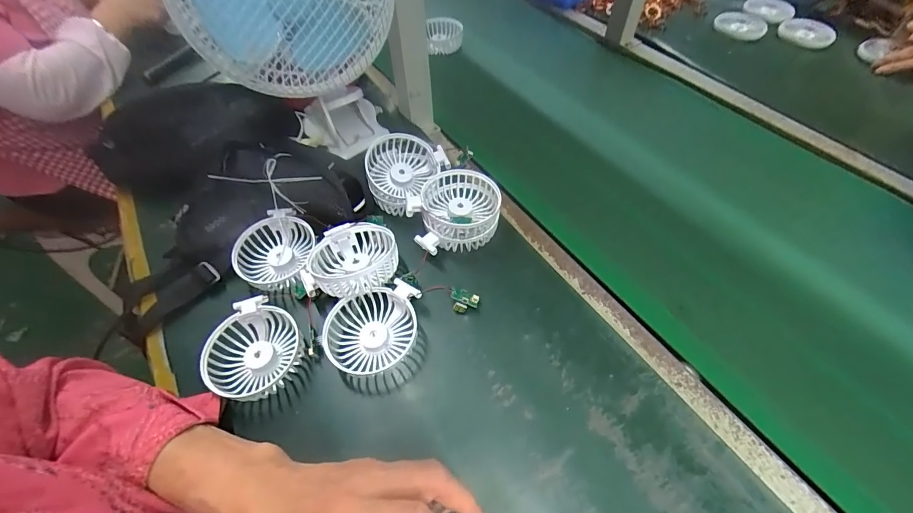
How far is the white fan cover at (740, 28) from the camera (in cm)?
72.6
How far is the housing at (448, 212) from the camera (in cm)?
44.7
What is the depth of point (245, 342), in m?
0.36
